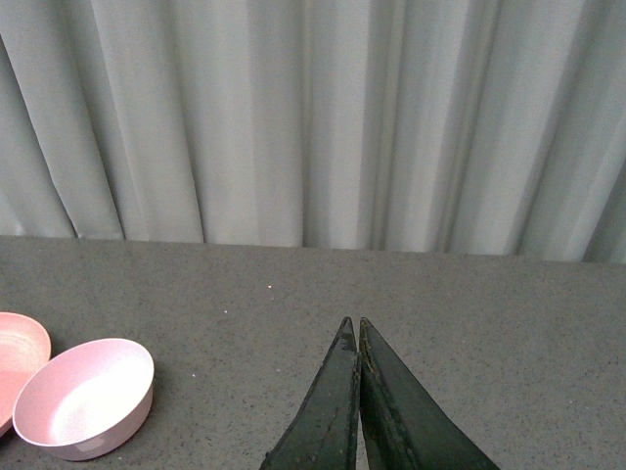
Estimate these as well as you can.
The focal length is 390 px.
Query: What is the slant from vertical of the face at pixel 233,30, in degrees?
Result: 6
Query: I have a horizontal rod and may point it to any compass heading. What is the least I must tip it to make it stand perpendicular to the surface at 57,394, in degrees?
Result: 29
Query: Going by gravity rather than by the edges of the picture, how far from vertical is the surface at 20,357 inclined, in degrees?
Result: 74
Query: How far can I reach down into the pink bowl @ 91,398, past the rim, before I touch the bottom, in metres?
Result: 0.046
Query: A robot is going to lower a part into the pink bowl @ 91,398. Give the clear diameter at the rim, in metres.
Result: 0.115
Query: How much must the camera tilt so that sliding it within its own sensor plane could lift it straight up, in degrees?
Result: 30
